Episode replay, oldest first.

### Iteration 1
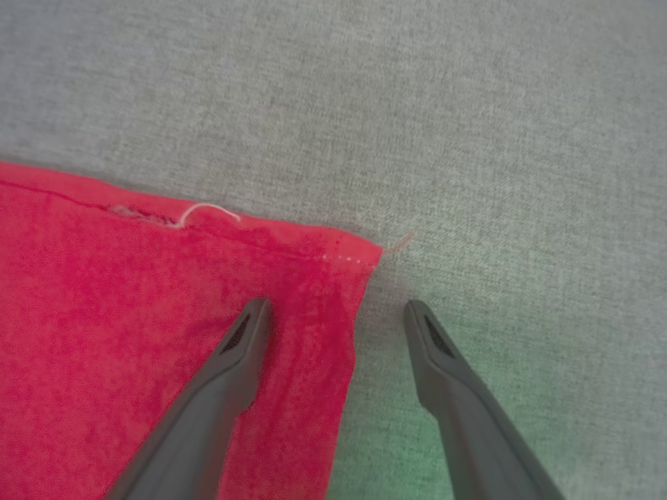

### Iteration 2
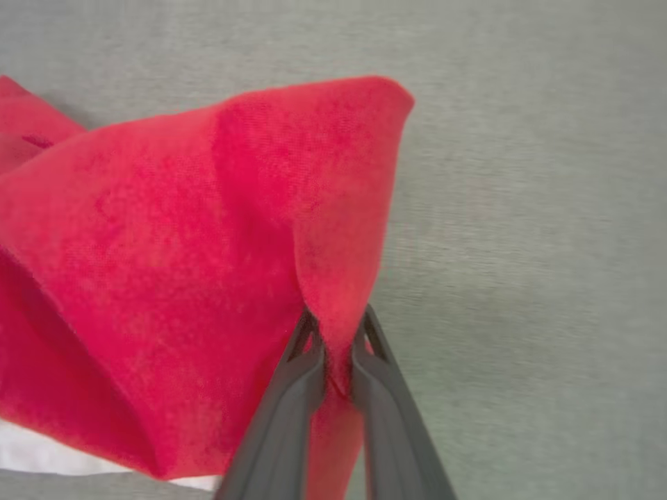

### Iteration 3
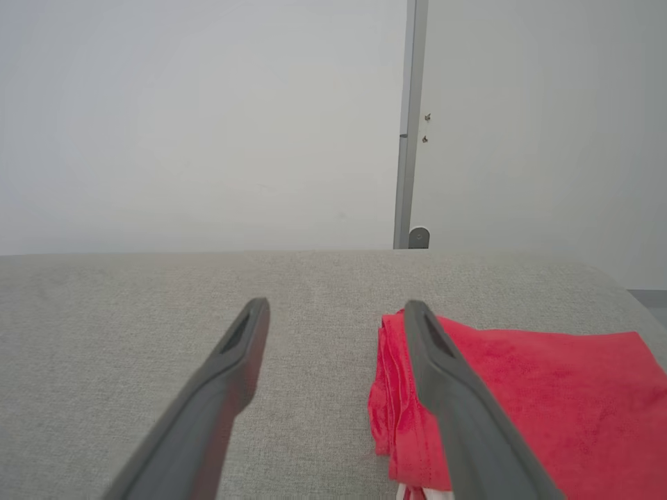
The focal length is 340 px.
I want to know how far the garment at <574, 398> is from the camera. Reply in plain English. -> It's roughly 8.8 in from the lens.
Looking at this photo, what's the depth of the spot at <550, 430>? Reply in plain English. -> It's about 8.3 in away.
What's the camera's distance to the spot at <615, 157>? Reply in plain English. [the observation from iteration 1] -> I'd say 5.1 in.
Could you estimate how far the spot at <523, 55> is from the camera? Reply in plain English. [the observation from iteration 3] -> Estimated at 22.6 in.
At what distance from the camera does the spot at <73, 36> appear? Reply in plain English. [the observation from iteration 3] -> Depth: 21.0 in.
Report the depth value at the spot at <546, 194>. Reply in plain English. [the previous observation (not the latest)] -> It's roughly 7.3 in from the lens.
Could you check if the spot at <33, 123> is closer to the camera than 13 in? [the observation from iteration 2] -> Yes.
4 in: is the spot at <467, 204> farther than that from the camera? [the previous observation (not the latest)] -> Yes.
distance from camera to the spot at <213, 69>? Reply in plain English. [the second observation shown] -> I'd say 7.5 in.
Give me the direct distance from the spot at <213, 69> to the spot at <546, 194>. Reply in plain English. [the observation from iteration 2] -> approx 7.7 in
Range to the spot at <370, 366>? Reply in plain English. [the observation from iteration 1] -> Somewhere near 4.1 in.
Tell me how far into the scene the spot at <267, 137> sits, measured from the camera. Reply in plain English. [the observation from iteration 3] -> Around 23.8 in.
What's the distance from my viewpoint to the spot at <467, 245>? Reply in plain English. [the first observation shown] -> It's about 4.5 in away.
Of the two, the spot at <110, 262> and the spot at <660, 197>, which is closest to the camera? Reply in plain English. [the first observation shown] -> I'd say the spot at <110, 262>.
